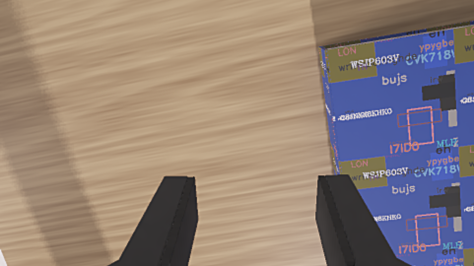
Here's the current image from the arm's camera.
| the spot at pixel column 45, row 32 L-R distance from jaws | left: 13.2 centimetres |
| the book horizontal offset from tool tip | right: 8.9 centimetres |
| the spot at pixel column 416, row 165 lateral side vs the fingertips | right |
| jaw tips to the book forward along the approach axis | 7.2 centimetres |
